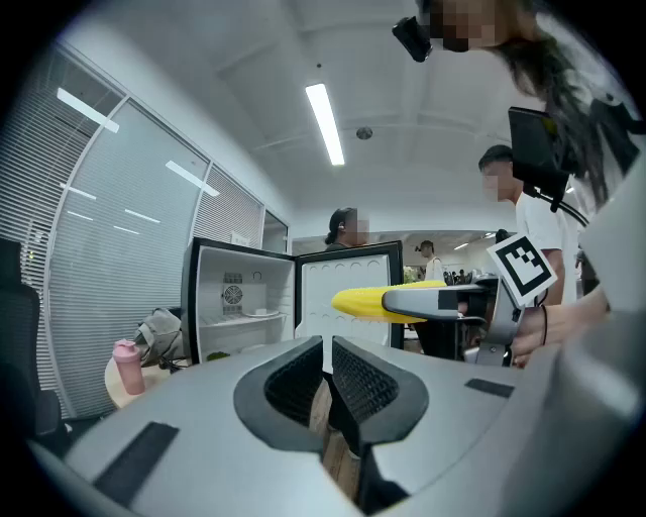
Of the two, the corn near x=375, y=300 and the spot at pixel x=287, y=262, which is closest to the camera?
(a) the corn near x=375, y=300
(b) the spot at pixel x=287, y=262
(a)

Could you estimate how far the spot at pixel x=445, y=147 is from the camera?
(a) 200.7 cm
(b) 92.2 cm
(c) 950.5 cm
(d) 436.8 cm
(a)

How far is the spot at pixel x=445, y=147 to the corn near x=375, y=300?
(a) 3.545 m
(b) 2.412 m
(a)

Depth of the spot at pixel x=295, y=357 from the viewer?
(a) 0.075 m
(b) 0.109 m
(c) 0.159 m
(a)

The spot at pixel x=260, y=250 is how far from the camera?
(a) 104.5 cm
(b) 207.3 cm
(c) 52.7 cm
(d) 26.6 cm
(c)

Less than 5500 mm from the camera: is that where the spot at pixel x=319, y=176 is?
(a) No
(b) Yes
(b)

